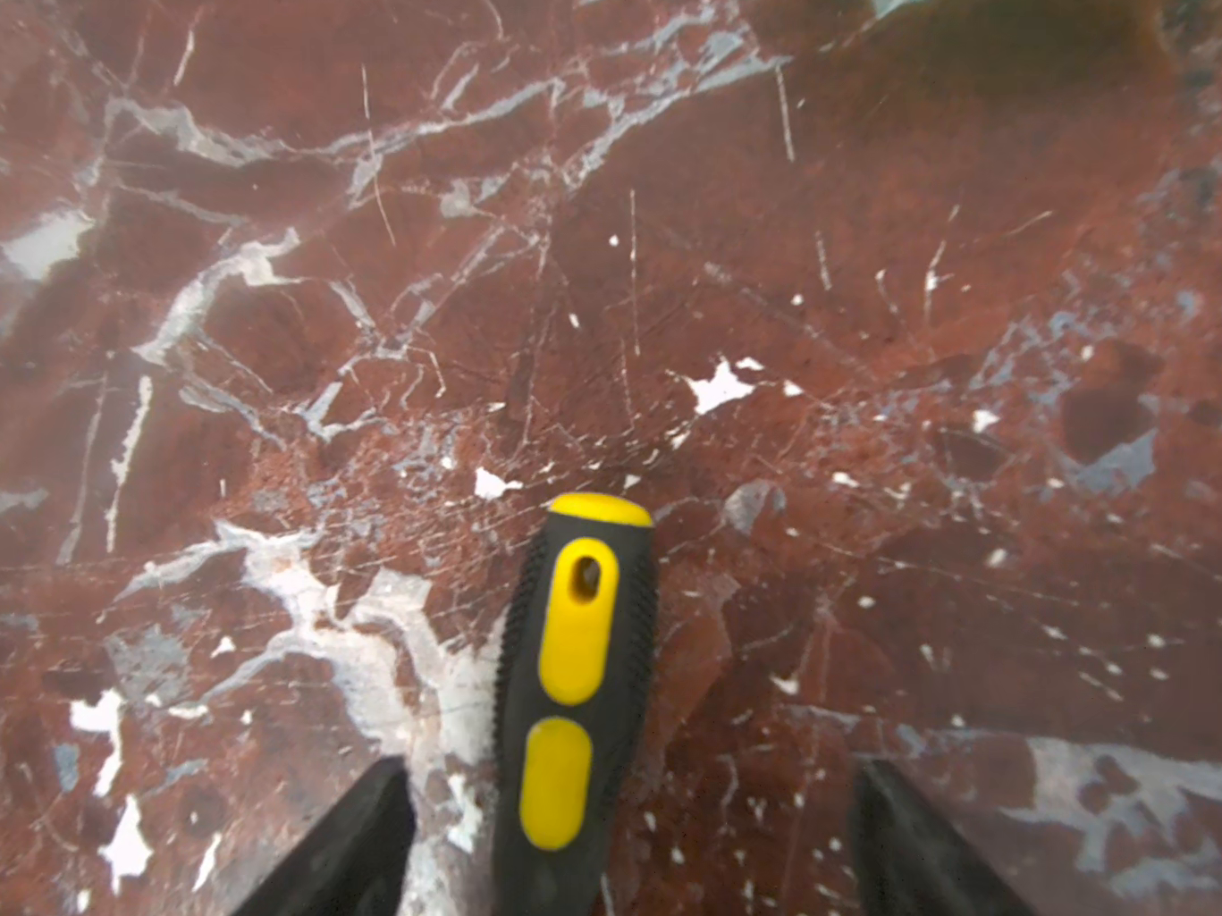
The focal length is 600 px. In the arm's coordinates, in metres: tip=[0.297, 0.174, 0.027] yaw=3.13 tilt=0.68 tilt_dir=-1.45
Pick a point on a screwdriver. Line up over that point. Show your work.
Screwdriver: pixel (576, 672)
Where the gripper would land: (617, 786)
Offset right in the picture ≈ -0.005 m
Offset up in the picture ≈ 0.017 m
Picture right, in the arm's axes = (cos(yaw), sin(yaw)) = (cos(3.13), sin(3.13)) = (-1.000, 0.012)
Picture up, in the arm's axes = (-sin(yaw), cos(yaw)) = (-0.012, -1.000)
Move = offset right * picture right + offset up * picture up = -0.005 * (-1.000, 0.012) + 0.017 * (-0.012, -1.000) = (0.005, -0.017) m
New position = tip + move = (0.297, 0.174) + (0.005, -0.017) = (0.302, 0.157) m
Length of the move = sqrt(0.005^2 + (-0.017)^2) = 0.018 m
Lined up already (within 0.02 m)? 0.018 < 0.02, so yes
